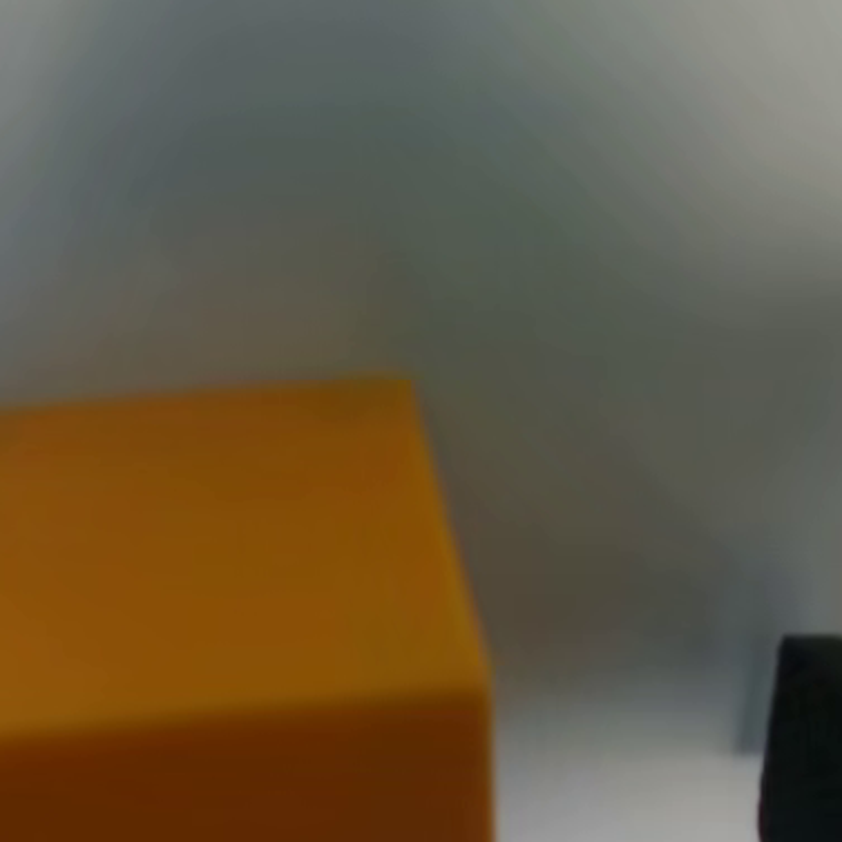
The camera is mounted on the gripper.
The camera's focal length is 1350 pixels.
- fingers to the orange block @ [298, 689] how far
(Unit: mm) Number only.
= 40
